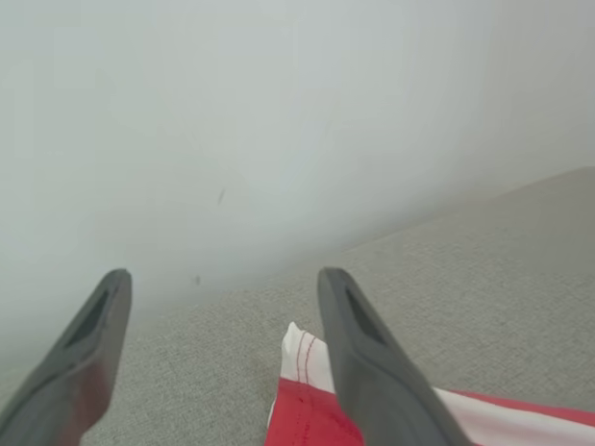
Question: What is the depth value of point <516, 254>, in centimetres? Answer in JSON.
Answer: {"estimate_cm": 42.8}

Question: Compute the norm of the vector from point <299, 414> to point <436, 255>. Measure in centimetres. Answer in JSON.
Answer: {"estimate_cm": 22.6}

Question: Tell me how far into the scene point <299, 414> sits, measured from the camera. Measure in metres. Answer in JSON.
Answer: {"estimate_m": 0.236}

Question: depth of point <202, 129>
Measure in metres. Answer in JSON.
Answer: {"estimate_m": 0.408}

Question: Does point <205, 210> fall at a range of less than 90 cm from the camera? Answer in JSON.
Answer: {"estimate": true}

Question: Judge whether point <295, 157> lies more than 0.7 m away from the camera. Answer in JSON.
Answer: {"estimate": false}

